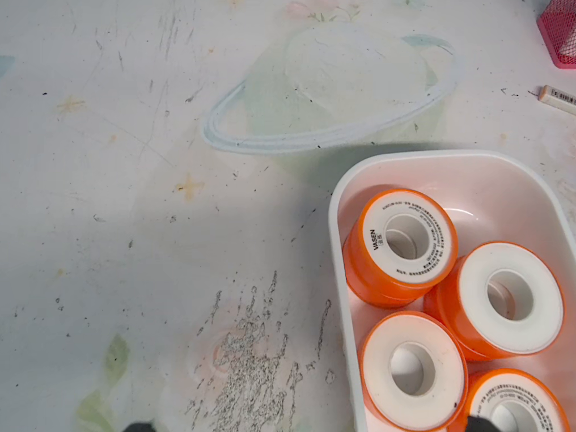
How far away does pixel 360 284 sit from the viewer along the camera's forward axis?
0.279 metres

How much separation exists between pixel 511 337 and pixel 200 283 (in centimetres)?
21.8

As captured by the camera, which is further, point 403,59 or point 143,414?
point 403,59

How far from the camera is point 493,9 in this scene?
1.388ft

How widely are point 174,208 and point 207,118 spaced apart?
0.088 m

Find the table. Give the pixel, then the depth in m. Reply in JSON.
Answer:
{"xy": [70, 198], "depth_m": 0.325}

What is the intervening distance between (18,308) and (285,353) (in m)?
0.199

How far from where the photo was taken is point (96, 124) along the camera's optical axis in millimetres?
352

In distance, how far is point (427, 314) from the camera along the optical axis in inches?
11.08

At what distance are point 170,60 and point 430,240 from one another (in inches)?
11.58

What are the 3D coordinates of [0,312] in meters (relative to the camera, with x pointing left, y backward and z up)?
(0.209, -0.291, -0.065)

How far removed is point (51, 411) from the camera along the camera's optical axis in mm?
267

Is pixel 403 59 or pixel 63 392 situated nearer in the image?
pixel 63 392

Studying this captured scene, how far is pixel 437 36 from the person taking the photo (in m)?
0.403

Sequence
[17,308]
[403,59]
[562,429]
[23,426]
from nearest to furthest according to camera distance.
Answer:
[562,429], [23,426], [17,308], [403,59]

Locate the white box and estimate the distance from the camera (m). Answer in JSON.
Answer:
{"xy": [559, 225], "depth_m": 0.254}

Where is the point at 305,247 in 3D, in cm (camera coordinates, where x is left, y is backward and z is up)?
(-1.5, -31.2, -2.4)

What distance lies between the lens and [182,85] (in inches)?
14.53

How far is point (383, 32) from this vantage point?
1.323ft
